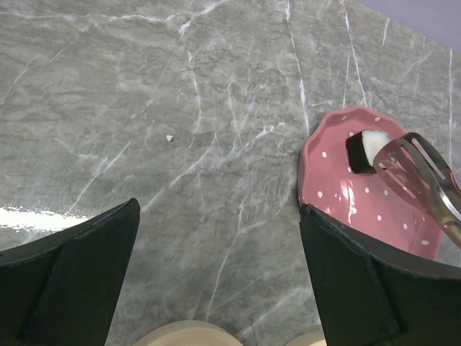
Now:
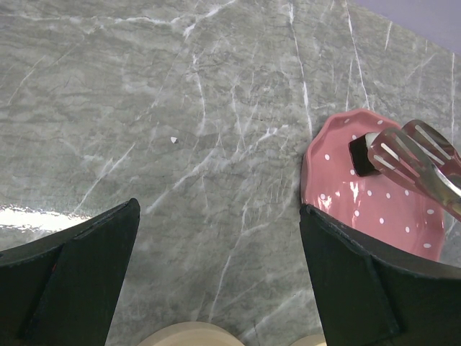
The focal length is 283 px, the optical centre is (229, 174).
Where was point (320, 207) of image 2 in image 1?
[318, 206]
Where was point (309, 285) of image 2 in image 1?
[307, 283]
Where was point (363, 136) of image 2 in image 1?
[360, 133]
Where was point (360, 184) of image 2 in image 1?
[357, 181]
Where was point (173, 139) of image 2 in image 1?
[168, 137]
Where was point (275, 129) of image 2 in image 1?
[272, 126]
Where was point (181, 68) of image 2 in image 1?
[177, 65]
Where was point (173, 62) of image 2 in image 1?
[169, 60]
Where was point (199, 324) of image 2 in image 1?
[197, 322]
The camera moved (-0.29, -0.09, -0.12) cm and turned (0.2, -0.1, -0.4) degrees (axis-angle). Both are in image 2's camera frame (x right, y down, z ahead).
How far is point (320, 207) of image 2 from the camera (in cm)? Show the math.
Same point in image 1: (318, 206)
Lens distortion: small
Corrected for the turn = (318, 206) rotated by (-0.2, 0.1, 0.4) degrees = (318, 208)
Shift in x = 318 - 320 = -2 px, too small to triangulate
Estimated depth ≈ 27.6 cm
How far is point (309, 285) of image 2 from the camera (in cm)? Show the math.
Same point in image 1: (307, 283)
Lens distortion: small
Corrected for the turn = (307, 283) rotated by (-0.2, 0.1, 0.4) degrees = (307, 285)
Shift in x = 307 - 309 = -2 px, too small to triangulate
Estimated depth ≈ 26.0 cm
